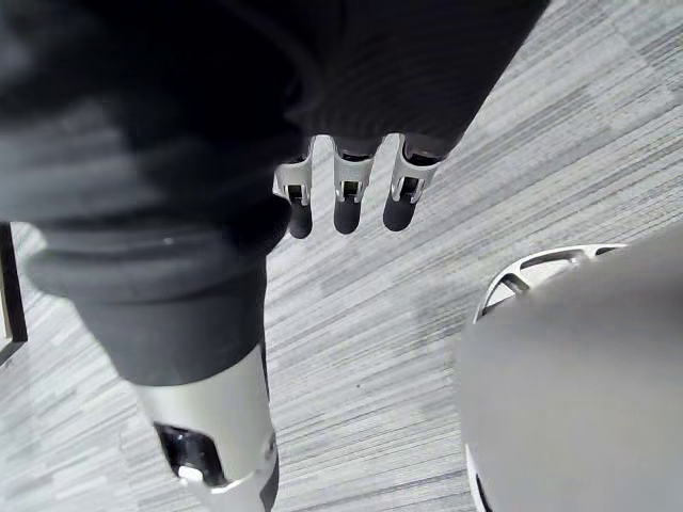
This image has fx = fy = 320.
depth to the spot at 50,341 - 119.6 cm
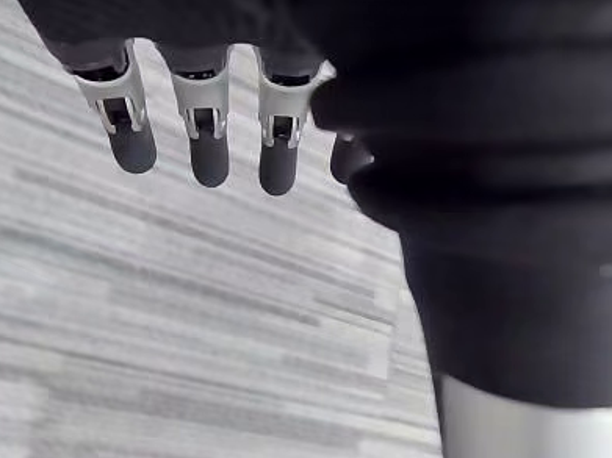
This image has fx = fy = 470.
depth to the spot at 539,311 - 5.6 cm
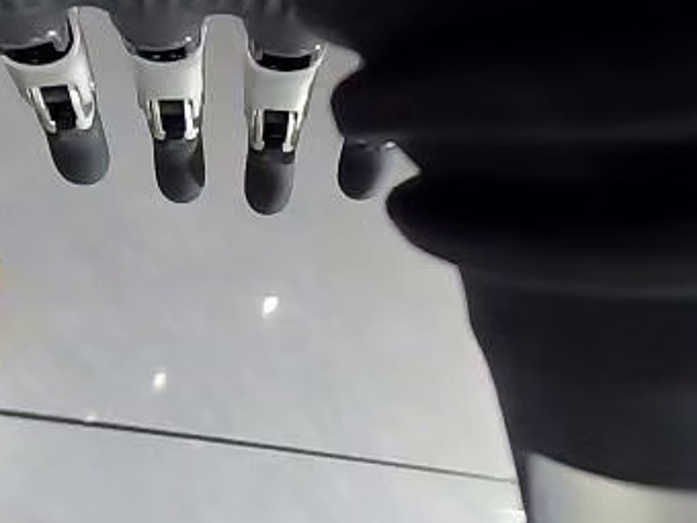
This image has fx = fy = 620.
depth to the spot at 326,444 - 77.8 cm
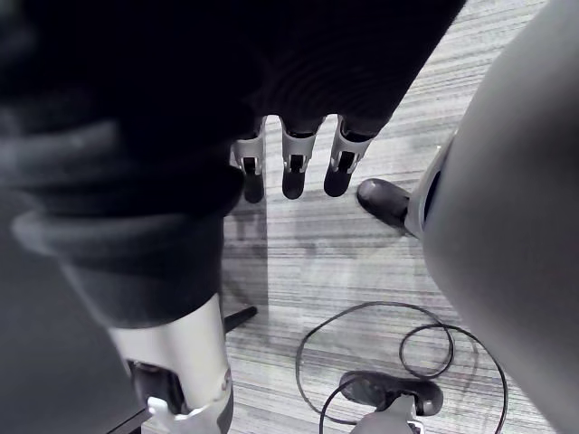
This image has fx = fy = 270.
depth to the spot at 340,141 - 13.5 cm
